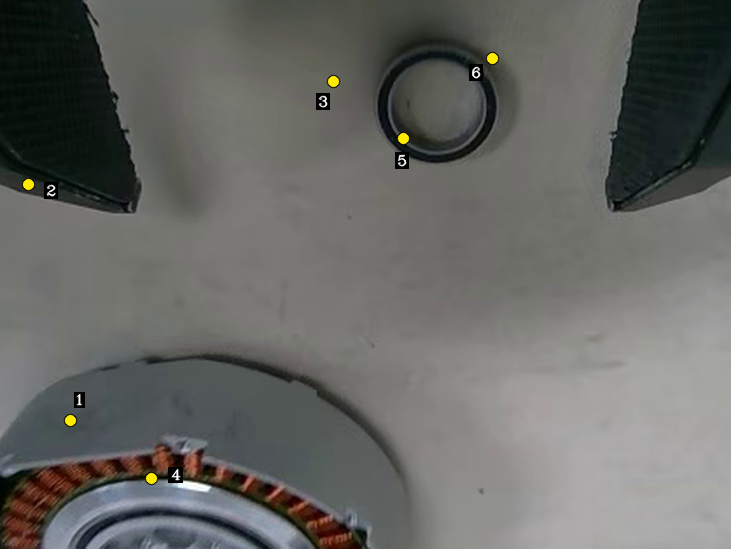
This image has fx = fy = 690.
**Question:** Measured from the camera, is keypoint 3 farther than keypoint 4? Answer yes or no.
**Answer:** no

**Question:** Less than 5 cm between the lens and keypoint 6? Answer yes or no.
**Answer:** no

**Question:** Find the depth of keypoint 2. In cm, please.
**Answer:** about 8.5 cm

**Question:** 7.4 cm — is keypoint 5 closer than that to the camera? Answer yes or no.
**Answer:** no

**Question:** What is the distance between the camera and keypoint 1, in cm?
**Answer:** about 13.0 cm

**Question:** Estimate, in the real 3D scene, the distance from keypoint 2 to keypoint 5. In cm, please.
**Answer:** about 5.4 cm

